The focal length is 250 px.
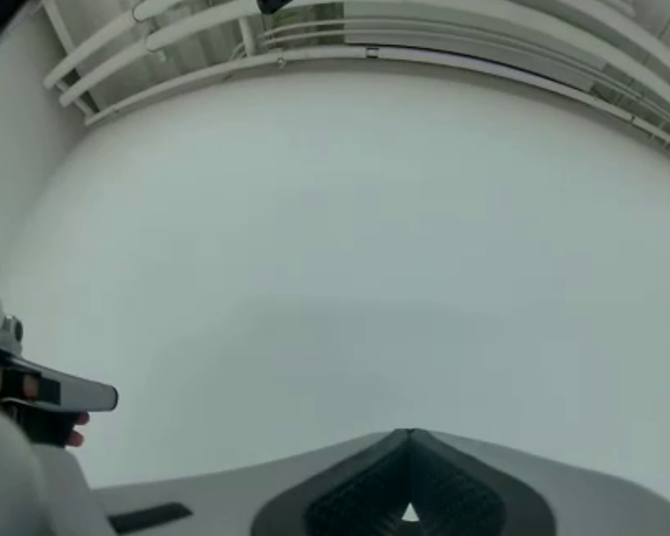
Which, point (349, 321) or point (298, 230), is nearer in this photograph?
point (349, 321)

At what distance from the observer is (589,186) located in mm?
537

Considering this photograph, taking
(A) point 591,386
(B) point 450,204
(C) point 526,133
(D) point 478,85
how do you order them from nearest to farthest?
(A) point 591,386 < (B) point 450,204 < (C) point 526,133 < (D) point 478,85

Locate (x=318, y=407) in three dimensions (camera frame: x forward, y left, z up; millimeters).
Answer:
(369, 36, -220)

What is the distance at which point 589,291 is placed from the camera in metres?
0.37

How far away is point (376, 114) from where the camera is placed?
808mm

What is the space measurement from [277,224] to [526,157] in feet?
2.51

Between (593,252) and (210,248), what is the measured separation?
94.3cm

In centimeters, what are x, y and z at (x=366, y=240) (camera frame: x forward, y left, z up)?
(52.7, -6.4, 5.8)

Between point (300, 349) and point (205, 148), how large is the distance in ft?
2.73

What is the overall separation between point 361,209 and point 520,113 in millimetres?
868

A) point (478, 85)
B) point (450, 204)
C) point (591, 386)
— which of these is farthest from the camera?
point (478, 85)

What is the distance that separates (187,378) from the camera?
43.9 centimetres

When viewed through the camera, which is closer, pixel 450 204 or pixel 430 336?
pixel 430 336

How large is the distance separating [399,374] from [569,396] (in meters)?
0.33

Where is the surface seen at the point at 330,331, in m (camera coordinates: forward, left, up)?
(0.434, 0.011, -0.110)

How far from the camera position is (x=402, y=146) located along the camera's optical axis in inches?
27.20

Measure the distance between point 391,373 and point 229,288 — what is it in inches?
14.38

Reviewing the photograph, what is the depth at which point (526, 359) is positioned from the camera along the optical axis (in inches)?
13.22

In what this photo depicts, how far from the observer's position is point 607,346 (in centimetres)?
30.1

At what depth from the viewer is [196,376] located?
437mm

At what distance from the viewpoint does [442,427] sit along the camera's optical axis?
0.31 metres

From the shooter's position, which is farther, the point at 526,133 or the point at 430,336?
the point at 526,133
